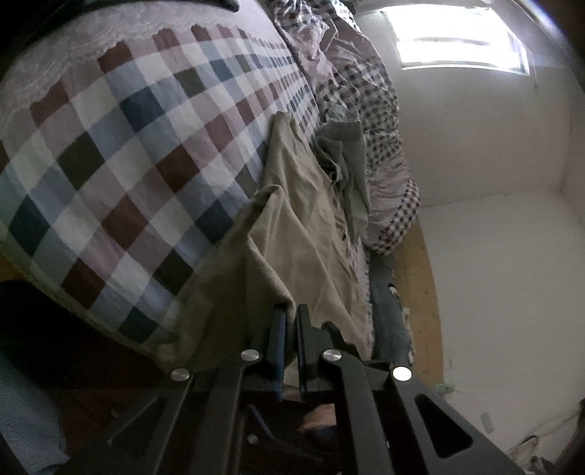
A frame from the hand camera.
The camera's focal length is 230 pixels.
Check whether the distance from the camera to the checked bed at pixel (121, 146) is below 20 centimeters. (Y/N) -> Y.
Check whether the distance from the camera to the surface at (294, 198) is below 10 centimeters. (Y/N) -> N.
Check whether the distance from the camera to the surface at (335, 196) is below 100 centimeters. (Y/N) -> Y.
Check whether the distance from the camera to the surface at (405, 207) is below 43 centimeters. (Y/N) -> N.
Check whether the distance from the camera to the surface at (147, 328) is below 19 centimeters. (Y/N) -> Y.
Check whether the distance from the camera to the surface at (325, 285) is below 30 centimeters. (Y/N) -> Y.
